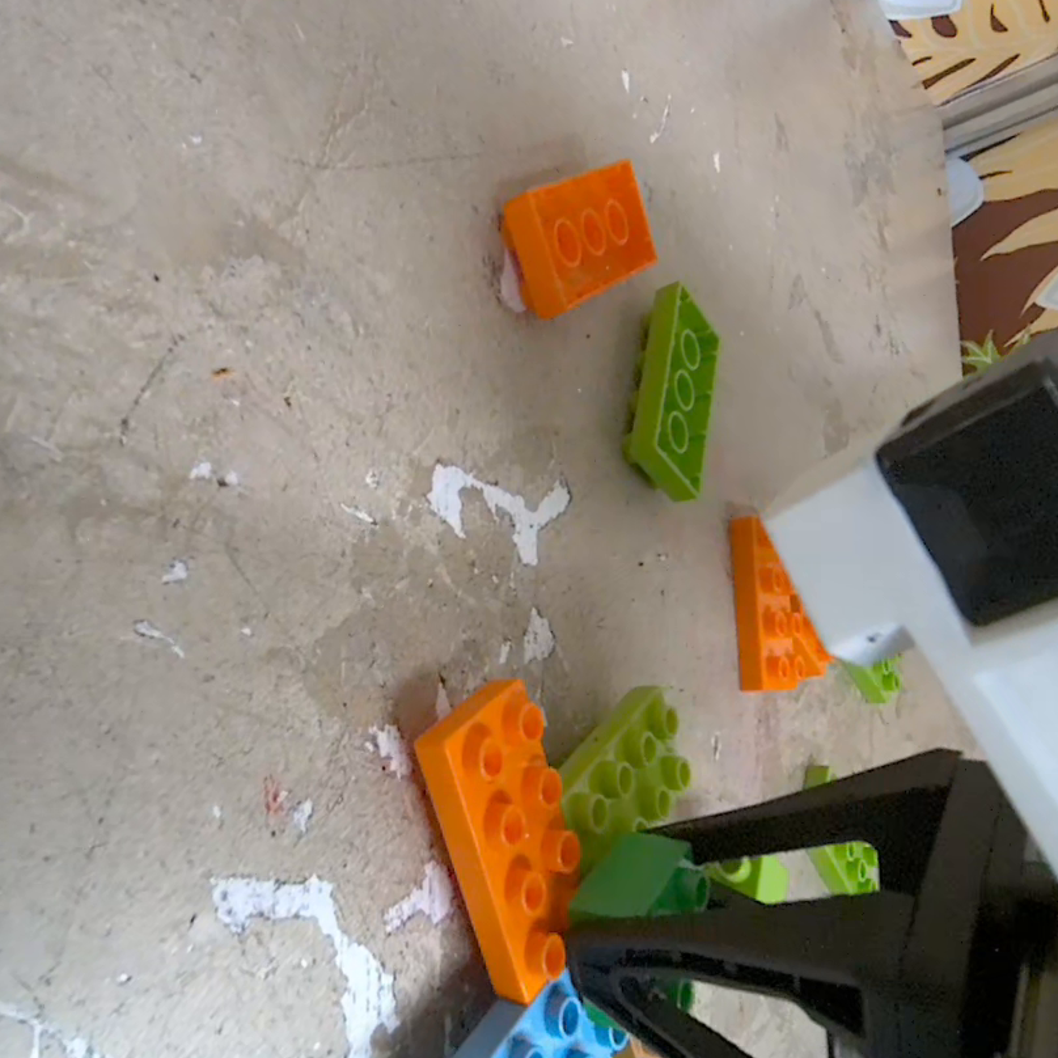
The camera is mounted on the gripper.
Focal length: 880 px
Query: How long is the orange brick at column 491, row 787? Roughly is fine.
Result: 65 mm
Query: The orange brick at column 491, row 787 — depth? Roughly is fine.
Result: 199 mm
